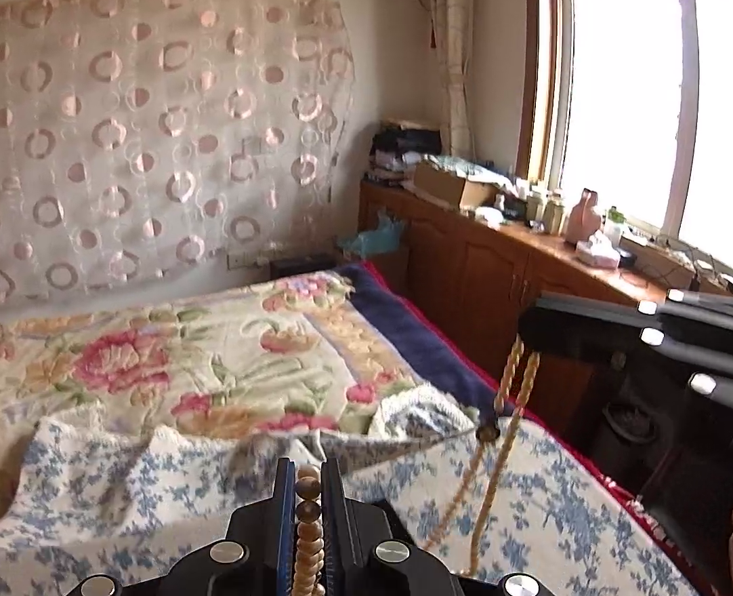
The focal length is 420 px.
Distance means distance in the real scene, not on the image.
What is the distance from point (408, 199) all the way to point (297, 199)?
0.56m

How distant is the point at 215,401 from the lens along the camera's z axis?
86.0cm

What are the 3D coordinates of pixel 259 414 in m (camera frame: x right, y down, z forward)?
(-0.225, 0.244, 0.834)

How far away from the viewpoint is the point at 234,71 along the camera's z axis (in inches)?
66.25

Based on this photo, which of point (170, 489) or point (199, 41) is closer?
point (170, 489)

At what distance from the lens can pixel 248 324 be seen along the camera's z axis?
3.895ft

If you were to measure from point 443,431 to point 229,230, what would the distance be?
5.116 feet

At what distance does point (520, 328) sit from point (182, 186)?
1951 millimetres

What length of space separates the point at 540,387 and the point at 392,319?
66.9cm

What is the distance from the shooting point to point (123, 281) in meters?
1.78

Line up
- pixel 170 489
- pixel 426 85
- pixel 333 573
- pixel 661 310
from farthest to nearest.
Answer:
pixel 426 85 → pixel 170 489 → pixel 661 310 → pixel 333 573

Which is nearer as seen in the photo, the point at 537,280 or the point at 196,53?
the point at 537,280

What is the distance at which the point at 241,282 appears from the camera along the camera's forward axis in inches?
84.37

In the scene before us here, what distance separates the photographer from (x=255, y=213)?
2023 mm

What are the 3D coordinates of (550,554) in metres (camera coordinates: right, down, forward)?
(0.186, 0.230, 0.314)

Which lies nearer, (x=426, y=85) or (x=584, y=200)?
(x=584, y=200)

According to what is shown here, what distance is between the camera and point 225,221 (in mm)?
1966

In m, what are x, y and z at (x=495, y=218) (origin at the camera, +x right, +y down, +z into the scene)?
(0.541, -0.341, 1.671)

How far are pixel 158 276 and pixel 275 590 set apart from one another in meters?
2.08

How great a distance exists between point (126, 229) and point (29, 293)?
0.58m

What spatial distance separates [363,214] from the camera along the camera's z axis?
231.6 cm

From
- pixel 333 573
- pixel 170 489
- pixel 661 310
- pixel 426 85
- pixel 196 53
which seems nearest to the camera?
pixel 333 573

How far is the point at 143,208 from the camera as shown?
1.72m
